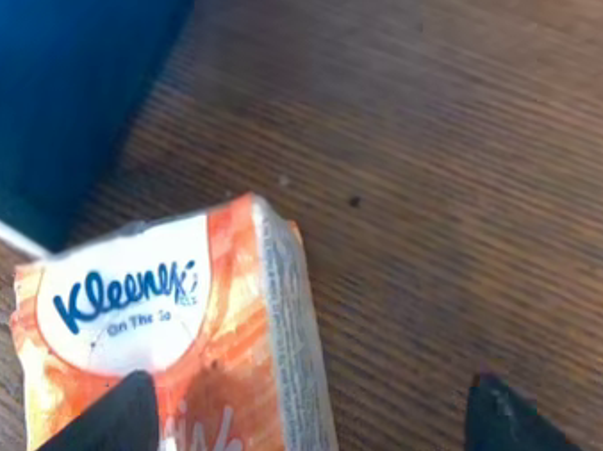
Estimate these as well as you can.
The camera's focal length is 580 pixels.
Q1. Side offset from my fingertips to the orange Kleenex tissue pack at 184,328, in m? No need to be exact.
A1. Around 0.02 m left.

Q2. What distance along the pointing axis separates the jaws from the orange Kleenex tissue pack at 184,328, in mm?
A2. The orange Kleenex tissue pack at 184,328: 7 mm.

